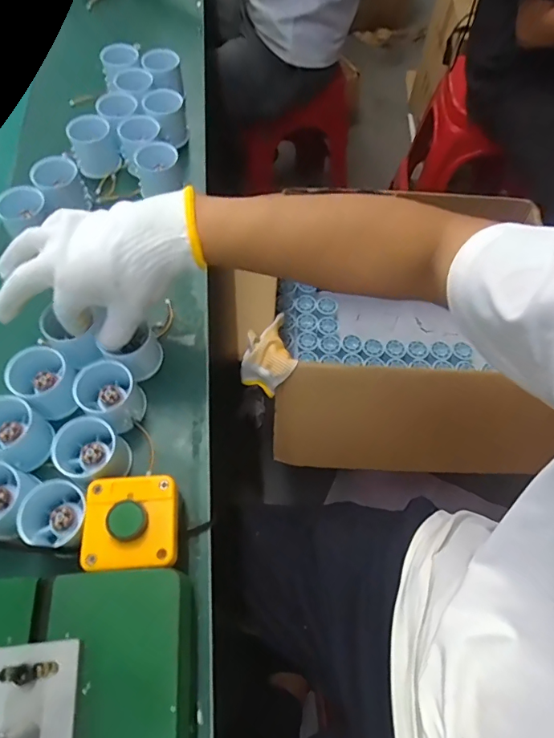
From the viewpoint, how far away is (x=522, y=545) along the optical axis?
347 mm

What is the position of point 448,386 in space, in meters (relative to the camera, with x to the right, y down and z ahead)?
(0.277, 0.028, 0.738)

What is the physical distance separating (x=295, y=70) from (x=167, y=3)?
13.17 inches

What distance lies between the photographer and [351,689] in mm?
493

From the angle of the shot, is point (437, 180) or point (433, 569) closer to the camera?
point (433, 569)

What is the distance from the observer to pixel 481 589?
38.8 centimetres

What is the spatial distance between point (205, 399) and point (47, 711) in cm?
26.4

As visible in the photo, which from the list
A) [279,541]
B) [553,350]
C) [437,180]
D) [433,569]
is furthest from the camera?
[437,180]

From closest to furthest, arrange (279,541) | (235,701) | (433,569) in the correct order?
(433,569)
(279,541)
(235,701)

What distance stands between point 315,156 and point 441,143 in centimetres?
57.6

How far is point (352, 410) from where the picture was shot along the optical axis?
0.812 meters

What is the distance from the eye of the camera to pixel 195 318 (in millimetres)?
504

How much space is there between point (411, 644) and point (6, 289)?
1.637 feet

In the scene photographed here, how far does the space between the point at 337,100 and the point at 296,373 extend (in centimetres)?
83.2

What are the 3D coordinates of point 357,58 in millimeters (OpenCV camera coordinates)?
(430, -1654, 2439)

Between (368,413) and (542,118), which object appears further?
(542,118)

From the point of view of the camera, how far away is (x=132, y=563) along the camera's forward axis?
1.089 feet

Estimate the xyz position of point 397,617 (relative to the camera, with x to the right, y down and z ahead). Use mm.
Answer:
(128, 262, 483)

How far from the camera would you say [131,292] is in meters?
0.367

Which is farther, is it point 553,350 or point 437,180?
point 437,180

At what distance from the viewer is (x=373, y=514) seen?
0.604 metres

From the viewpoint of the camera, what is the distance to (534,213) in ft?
3.314

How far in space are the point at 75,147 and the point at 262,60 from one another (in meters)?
0.697
